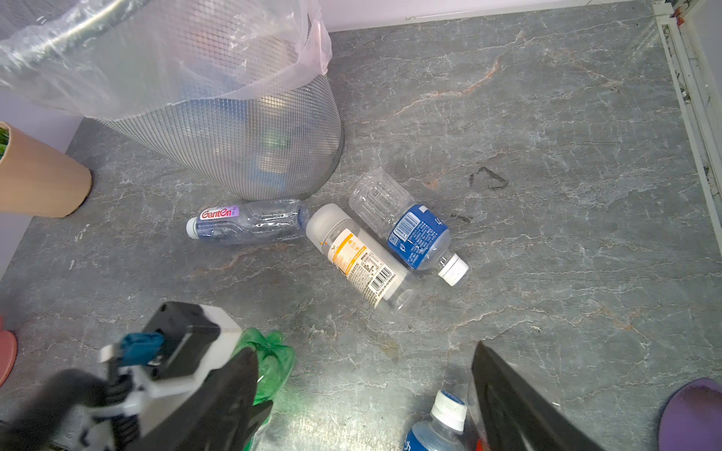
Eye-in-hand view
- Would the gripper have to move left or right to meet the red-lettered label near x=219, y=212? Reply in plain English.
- The red-lettered label near x=219, y=212? left.
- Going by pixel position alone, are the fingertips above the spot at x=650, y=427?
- Yes.
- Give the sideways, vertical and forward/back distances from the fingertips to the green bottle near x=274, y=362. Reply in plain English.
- About 82 mm left, 133 mm down and 93 mm forward.
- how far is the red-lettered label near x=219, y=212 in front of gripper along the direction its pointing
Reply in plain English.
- Roughly 266 mm ahead of the tips.
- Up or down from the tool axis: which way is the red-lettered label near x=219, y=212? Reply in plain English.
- To aim directly at the red-lettered label near x=219, y=212, the end effector must shift, in its own frame, down.
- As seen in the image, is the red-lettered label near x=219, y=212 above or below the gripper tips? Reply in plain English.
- In the image, the red-lettered label near x=219, y=212 is above the gripper tips.
